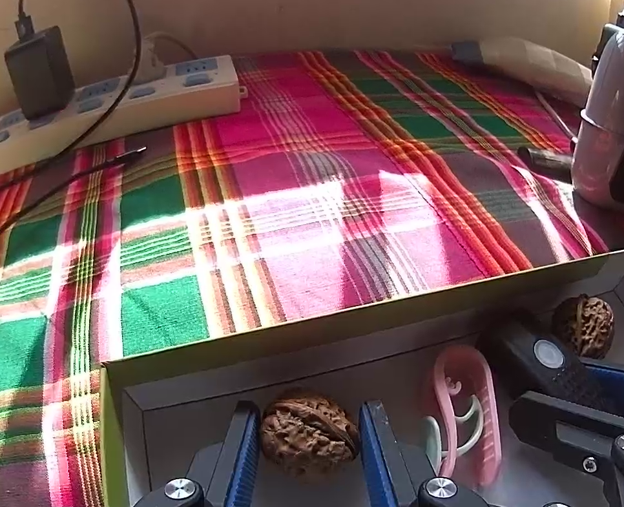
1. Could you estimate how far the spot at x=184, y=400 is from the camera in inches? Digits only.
4.9
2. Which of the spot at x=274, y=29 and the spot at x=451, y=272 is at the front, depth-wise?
spot at x=451, y=272
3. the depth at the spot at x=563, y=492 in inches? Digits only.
4.1
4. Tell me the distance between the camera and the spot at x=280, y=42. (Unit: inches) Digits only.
15.0
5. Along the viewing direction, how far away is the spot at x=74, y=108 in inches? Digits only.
9.9
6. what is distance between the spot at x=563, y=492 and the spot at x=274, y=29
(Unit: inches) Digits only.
17.1
